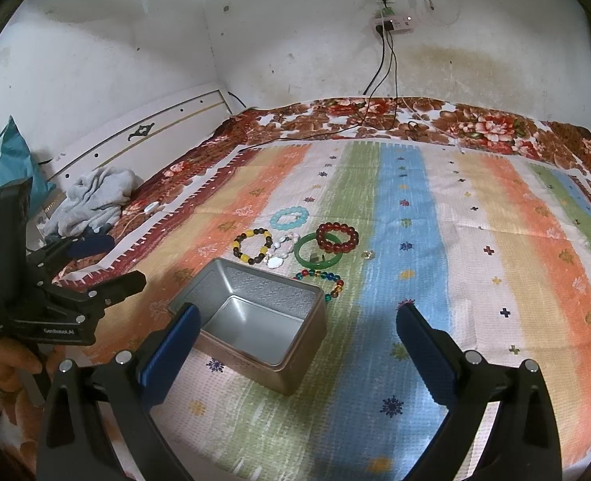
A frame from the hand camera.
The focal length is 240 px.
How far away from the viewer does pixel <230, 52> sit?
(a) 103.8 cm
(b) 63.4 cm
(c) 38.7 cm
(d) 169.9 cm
a
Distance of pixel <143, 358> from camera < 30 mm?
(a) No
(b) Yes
a
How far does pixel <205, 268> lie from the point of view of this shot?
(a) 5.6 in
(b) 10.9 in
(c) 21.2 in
b
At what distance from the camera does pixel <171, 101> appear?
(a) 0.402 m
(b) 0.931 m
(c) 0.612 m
b
